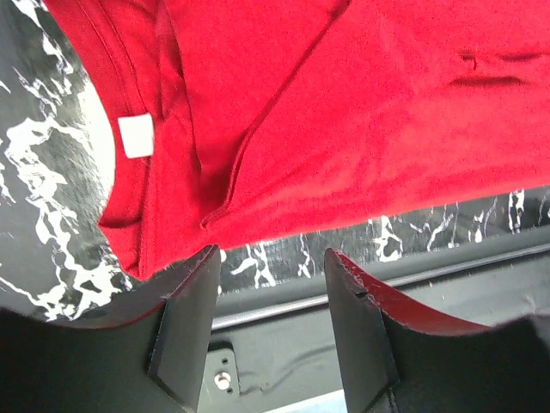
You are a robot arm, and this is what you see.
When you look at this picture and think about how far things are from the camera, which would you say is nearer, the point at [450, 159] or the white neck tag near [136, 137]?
white neck tag near [136, 137]
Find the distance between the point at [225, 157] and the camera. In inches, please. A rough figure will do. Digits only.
9
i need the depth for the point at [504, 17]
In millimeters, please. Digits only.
258
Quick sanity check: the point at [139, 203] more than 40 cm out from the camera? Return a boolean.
False
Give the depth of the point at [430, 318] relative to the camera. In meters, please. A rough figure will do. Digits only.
0.07
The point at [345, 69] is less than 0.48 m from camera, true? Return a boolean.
True
